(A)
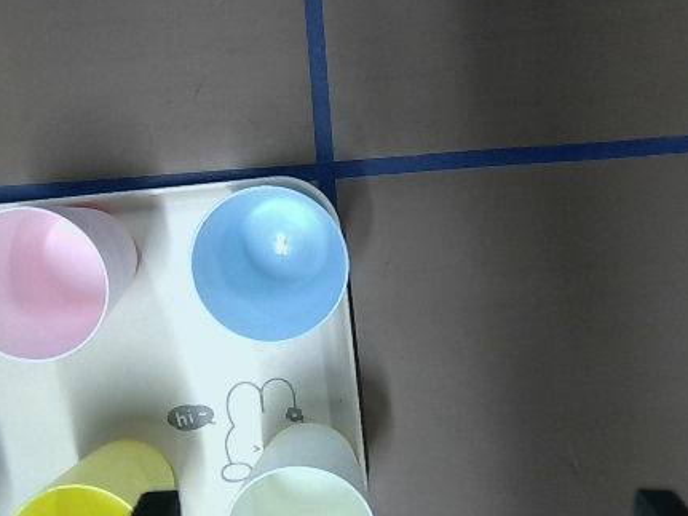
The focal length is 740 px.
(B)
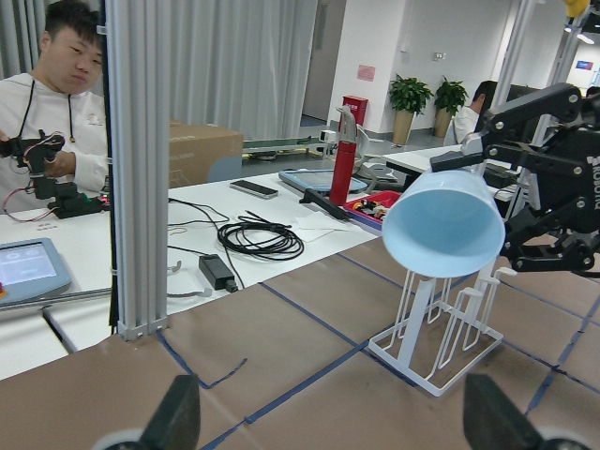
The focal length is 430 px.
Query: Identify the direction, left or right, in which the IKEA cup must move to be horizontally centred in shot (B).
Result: left
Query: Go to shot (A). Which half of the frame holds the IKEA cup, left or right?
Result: left
